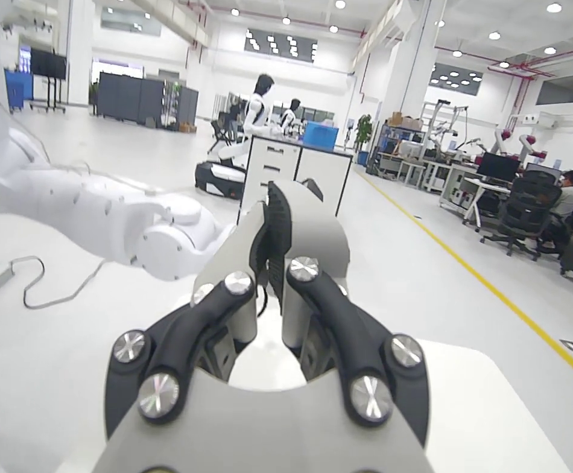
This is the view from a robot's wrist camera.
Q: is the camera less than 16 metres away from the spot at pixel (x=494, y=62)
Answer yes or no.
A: Yes.
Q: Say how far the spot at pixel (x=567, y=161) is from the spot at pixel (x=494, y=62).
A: About 2.95 metres.
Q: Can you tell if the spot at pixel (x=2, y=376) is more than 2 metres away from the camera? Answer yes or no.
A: No.
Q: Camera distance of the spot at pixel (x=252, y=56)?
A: About 6.37 metres.
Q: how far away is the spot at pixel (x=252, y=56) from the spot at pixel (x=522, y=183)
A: About 5.85 metres.
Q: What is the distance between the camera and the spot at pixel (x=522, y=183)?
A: About 3.72 metres.
